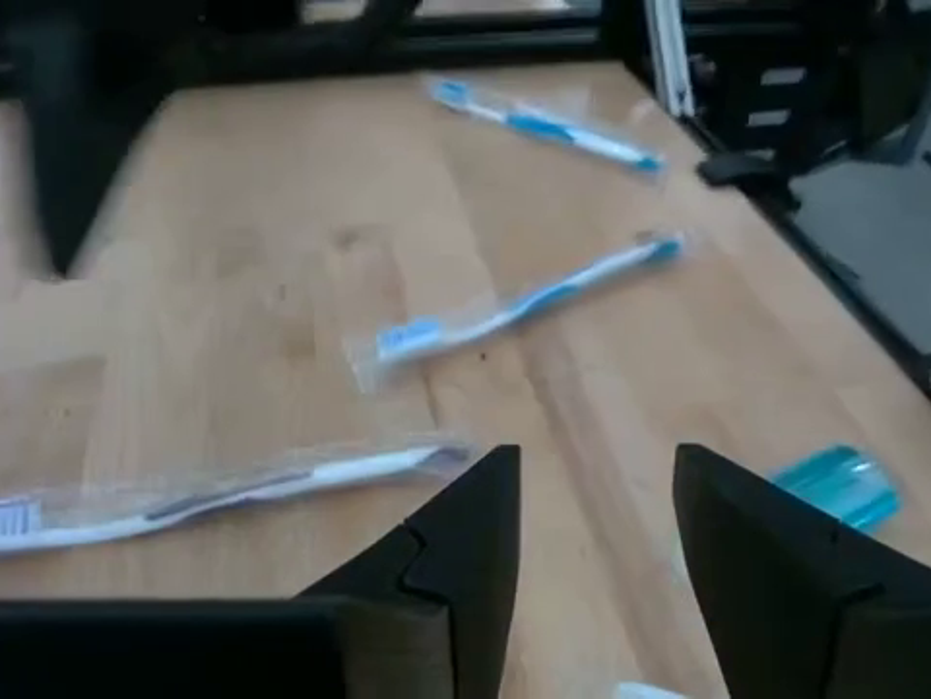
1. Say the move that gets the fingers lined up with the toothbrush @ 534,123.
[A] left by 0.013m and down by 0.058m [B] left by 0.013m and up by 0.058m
B
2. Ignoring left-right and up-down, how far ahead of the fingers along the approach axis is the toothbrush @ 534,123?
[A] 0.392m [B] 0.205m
A
